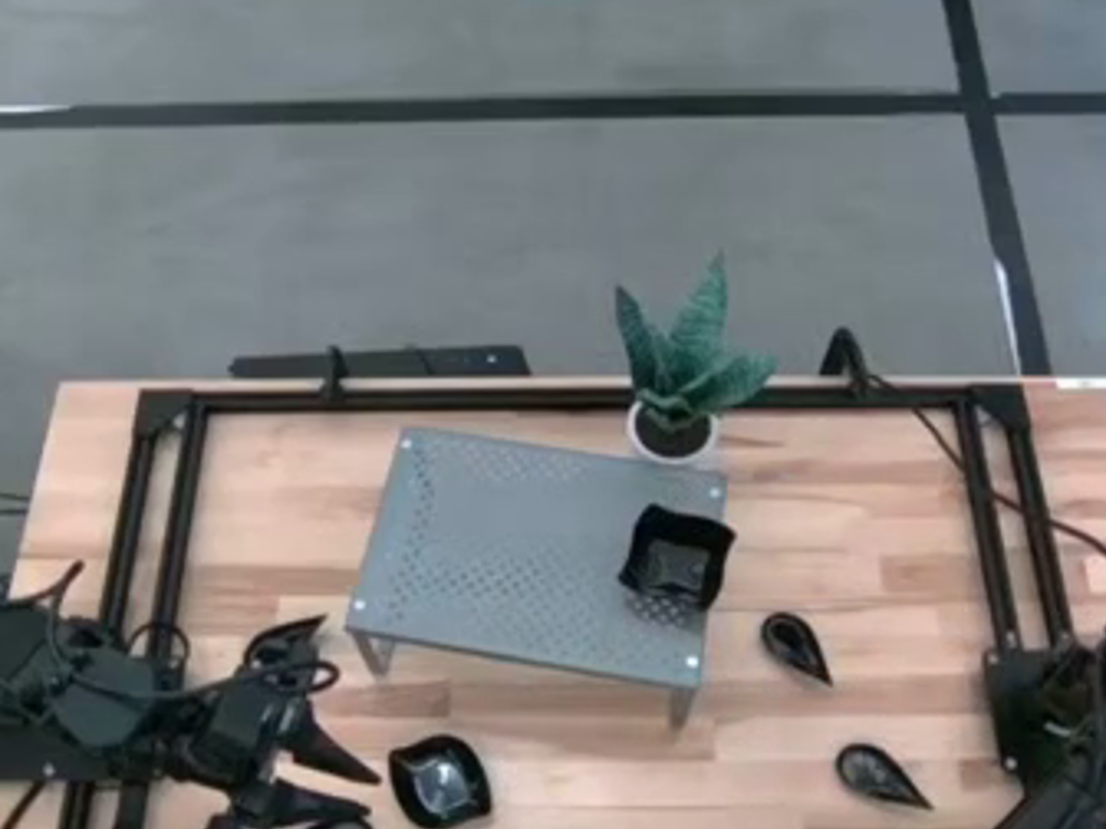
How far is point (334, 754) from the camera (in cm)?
77.0
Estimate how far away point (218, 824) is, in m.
0.704
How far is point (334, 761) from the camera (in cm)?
77.3
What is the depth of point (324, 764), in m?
0.785
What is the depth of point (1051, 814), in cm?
64.1
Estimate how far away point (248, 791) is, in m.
0.731
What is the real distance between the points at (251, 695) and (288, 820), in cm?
11.2
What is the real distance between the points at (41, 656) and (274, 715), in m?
0.166
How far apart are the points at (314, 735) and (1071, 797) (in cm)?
50.9
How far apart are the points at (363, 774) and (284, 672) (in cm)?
9.6
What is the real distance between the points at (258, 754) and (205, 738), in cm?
7.4
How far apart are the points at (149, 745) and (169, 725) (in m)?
0.019
